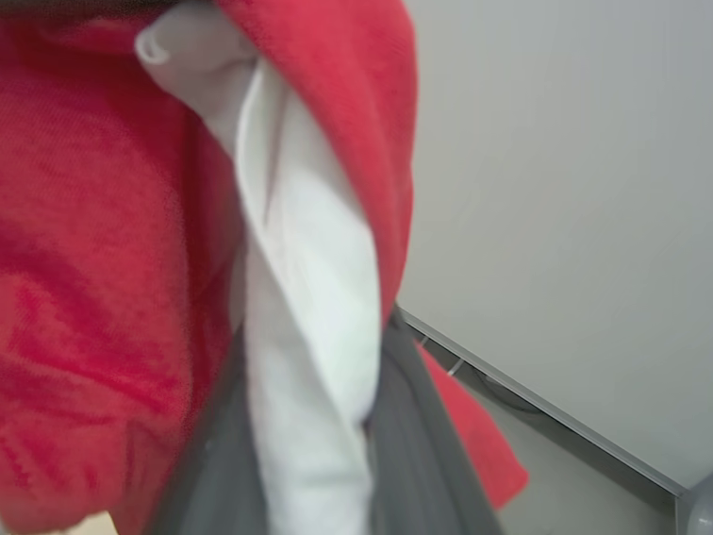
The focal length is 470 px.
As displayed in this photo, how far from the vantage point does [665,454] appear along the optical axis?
24.65 inches

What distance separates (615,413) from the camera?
0.64 metres

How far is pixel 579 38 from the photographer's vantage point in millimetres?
462

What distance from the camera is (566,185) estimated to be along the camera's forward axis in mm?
533

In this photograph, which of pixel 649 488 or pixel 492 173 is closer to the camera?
pixel 492 173

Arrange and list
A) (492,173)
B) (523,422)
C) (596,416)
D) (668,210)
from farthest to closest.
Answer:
(523,422)
(596,416)
(492,173)
(668,210)

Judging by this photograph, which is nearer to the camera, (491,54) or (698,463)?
(491,54)

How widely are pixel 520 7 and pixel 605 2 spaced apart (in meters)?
0.08

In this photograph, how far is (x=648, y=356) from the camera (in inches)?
22.79

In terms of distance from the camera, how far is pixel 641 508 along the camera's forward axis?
63.0 centimetres

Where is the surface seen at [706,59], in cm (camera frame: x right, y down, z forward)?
(32.4, -19.2, 42.2)

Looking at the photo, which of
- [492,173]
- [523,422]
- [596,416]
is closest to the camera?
[492,173]

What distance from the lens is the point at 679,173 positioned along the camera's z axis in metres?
0.47

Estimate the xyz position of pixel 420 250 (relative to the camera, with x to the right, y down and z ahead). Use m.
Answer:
(0.089, -0.025, 0.667)

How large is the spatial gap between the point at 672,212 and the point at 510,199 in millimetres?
166

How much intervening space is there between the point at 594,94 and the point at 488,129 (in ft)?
0.38

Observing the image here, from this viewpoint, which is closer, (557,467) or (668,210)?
(668,210)

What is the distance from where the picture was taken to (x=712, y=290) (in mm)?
511

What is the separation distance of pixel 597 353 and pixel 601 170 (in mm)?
241

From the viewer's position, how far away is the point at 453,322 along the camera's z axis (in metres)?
0.70

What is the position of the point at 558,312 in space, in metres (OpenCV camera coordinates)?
(0.257, 0.057, 0.609)

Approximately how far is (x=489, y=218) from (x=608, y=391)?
276 millimetres

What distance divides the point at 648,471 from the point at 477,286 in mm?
335
